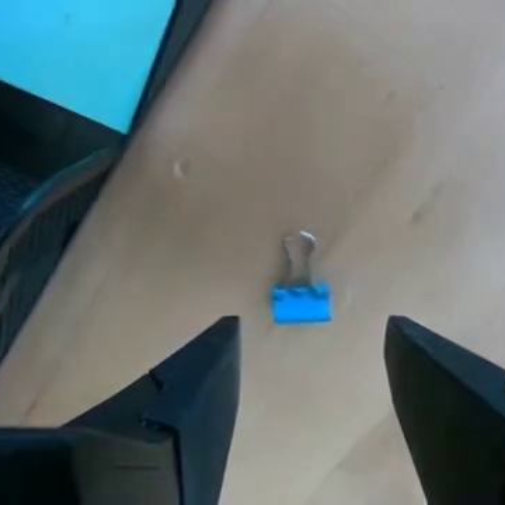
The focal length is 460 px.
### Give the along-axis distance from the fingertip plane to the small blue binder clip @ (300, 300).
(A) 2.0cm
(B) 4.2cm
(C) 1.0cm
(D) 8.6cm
A

